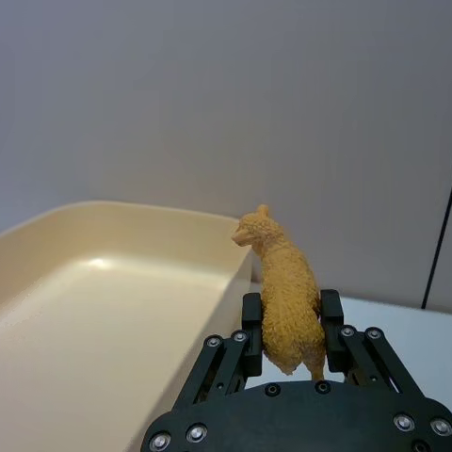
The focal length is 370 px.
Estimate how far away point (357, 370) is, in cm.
13.6
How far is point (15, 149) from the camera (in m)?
0.454
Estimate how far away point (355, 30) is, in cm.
32.0
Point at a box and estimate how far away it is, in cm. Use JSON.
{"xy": [49, 282], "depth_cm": 41.5}
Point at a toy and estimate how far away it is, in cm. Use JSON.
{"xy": [289, 293], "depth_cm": 16.4}
